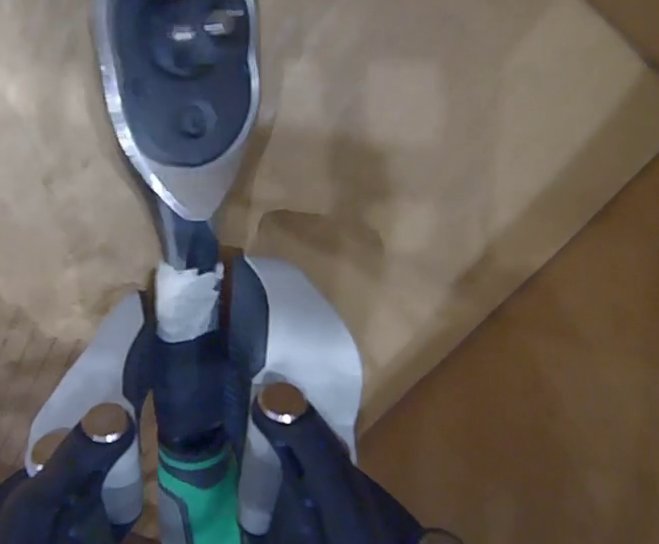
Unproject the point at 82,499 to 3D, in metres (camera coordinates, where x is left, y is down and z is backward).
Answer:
(0.039, 0.037, -0.070)

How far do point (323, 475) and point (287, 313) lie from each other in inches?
1.32

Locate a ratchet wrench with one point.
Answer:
(182, 72)

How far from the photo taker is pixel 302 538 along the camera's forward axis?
0.07 m

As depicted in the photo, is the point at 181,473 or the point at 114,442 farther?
the point at 181,473

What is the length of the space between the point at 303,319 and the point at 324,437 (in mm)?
25

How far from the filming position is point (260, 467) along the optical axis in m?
0.09

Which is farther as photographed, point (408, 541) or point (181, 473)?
point (181, 473)

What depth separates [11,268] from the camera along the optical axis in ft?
0.41

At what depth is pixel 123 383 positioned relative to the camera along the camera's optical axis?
0.09m

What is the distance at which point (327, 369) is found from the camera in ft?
0.32

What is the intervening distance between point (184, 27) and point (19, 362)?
118mm

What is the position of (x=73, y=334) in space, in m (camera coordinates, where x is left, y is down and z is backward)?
(0.081, 0.022, -0.142)

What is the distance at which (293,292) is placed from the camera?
4.18 inches

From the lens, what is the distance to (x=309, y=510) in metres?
0.08

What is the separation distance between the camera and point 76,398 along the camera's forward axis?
0.09 meters

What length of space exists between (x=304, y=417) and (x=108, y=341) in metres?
0.05
